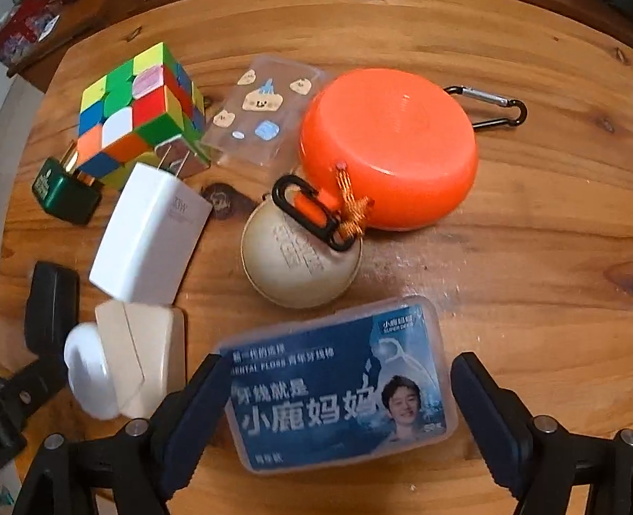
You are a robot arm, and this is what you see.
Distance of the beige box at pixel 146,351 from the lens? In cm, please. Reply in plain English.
From the viewpoint of this photo, the beige box at pixel 146,351 is 13.0 cm away.
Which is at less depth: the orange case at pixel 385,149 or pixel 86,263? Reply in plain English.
Of the orange case at pixel 385,149 and pixel 86,263, nearest the camera position is the orange case at pixel 385,149.
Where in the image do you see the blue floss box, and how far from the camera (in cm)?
343,383, 10.9 cm
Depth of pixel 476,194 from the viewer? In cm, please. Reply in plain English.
The depth at pixel 476,194 is 14.7 cm.
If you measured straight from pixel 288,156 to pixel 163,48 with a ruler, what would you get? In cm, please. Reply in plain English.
Pixel 288,156 and pixel 163,48 sit about 8.7 cm from each other.
